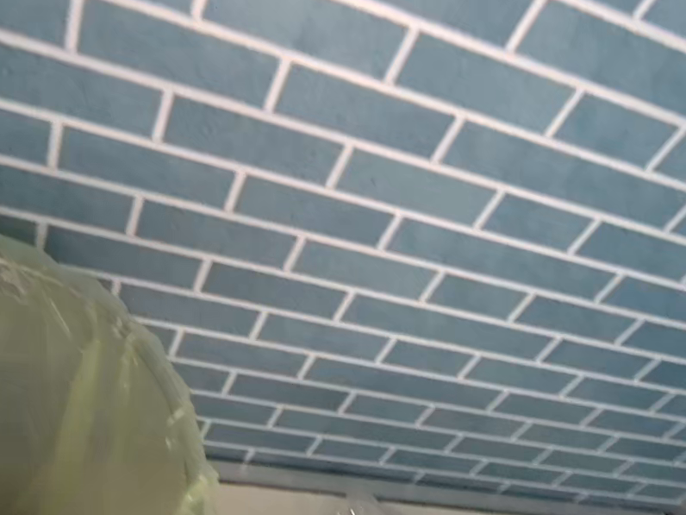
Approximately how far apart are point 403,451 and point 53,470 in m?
0.416

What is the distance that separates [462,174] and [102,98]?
10.07 inches

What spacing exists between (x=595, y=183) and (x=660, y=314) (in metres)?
0.193

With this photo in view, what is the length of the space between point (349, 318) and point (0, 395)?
28.2 centimetres

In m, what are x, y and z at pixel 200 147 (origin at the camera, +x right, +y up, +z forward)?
(-0.098, 0.068, 0.376)

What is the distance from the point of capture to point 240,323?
497 mm

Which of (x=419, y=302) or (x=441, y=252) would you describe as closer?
(x=441, y=252)

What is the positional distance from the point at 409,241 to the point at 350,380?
0.563 feet

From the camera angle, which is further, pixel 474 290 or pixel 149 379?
pixel 474 290

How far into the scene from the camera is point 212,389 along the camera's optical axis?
55.3 cm

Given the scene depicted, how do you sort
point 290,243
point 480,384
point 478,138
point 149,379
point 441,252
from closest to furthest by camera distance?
point 149,379 → point 478,138 → point 290,243 → point 441,252 → point 480,384

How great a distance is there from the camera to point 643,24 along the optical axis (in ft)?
1.253

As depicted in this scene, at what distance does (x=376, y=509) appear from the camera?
667mm

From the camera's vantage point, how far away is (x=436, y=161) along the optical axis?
42.3 cm

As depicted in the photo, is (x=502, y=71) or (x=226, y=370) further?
(x=226, y=370)

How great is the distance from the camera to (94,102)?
33.8cm

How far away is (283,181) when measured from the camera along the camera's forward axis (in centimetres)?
40.7

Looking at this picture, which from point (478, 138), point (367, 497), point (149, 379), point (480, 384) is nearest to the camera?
point (149, 379)

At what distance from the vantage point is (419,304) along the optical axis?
523 millimetres

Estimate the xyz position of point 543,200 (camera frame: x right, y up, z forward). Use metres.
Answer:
(0.146, 0.041, 0.467)

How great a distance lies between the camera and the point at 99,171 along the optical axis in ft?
1.215

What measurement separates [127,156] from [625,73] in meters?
0.330

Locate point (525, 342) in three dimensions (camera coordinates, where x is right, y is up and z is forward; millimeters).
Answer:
(166, -74, 588)
